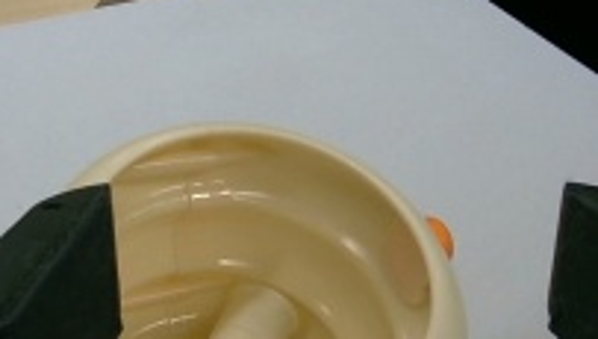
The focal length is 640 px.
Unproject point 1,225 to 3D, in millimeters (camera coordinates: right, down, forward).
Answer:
(-118, 22, 251)

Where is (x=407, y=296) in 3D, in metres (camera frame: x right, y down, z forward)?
(0.027, 0.031, 0.159)

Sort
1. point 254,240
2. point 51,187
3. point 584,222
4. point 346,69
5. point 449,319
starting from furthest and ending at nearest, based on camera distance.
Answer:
point 346,69 → point 51,187 → point 254,240 → point 449,319 → point 584,222

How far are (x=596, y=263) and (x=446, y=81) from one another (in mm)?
322

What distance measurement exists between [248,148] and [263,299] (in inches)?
2.33

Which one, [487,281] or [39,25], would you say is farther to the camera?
[39,25]

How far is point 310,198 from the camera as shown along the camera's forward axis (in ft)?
0.591

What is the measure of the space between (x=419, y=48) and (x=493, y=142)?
0.297ft

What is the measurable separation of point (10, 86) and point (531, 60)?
331 mm

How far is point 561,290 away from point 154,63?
0.939 feet

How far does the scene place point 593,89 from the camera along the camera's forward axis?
0.433 meters

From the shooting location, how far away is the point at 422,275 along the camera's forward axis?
0.498 feet

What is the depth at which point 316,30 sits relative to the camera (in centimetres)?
40.9

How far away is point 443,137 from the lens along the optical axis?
0.360 meters

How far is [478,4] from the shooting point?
0.487 metres

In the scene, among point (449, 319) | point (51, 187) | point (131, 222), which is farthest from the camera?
point (51, 187)

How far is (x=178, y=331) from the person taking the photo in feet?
0.675

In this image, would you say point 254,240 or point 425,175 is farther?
point 425,175

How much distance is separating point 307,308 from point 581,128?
26.4cm

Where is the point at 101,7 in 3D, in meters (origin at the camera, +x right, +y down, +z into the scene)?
(-0.115, -0.095, 0.372)

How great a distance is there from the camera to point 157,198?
0.171 metres

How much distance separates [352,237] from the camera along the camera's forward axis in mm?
178
